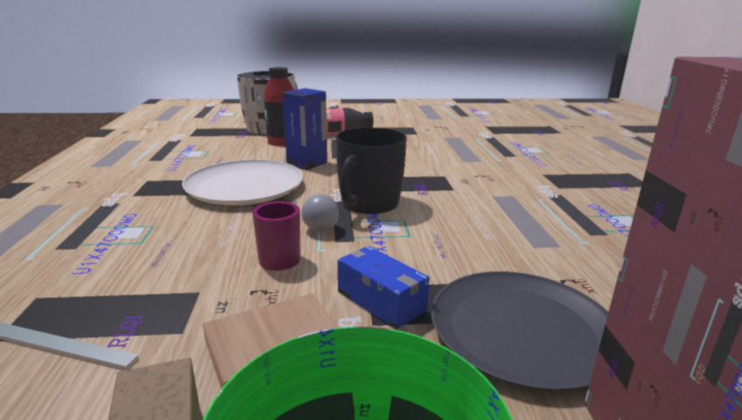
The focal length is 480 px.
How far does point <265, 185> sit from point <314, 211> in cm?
16.0
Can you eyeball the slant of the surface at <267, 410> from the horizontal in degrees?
86
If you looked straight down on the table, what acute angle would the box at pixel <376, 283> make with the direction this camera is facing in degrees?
44
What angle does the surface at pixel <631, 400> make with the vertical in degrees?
0
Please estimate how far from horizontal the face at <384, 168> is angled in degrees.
88
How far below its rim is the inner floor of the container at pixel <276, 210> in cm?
4.5
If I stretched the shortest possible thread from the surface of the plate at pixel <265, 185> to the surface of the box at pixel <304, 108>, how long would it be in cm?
2.3
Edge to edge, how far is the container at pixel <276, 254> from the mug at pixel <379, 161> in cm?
7.5
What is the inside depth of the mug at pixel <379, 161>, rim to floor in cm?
8.0
